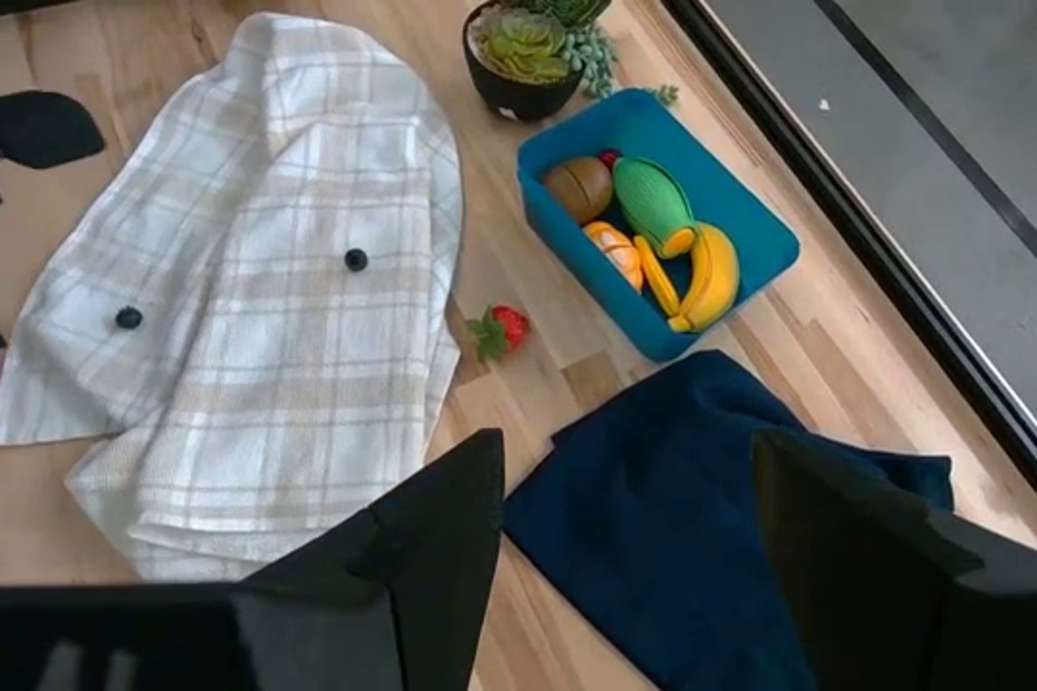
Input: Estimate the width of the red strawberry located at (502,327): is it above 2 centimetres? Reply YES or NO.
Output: YES
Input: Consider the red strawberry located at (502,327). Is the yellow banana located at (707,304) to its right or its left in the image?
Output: right
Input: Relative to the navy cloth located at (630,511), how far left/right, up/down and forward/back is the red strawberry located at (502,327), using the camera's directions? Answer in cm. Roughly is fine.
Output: left by 8 centimetres, then up by 12 centimetres, then forward by 1 centimetre
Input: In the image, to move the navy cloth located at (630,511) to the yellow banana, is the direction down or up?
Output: up
